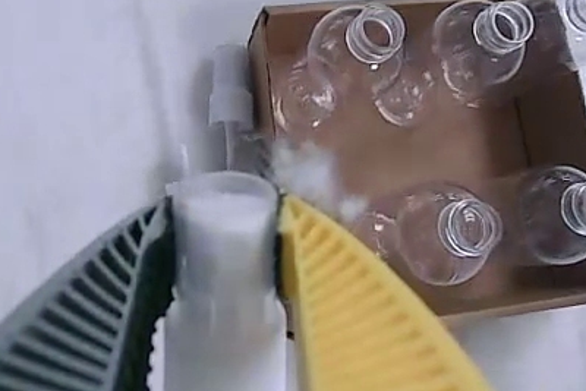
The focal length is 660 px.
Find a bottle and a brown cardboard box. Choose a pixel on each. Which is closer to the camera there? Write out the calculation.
Bottle: pixel (567, 211), depth ≈ 32.2 cm
Brown cardboard box: pixel (468, 145), depth ≈ 36.8 cm
Comparison: 32.2 < 36.8
Closer: bottle
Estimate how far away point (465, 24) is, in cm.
34.3
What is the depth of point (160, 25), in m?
0.360
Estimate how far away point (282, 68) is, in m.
0.347
